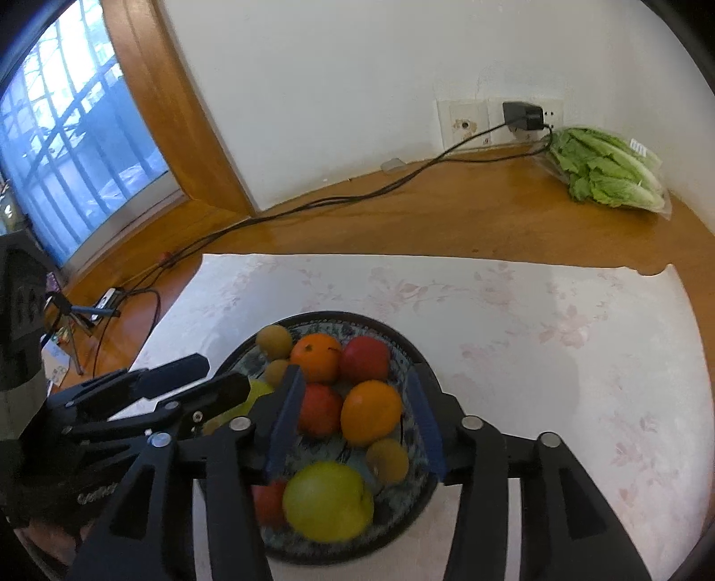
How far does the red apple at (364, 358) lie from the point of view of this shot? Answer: Roughly 6.2 inches.
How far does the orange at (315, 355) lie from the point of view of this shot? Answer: Roughly 6.5 inches.
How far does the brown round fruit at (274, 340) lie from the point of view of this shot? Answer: Roughly 7.2 inches.
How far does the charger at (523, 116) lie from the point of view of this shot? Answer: Roughly 11.1 inches.
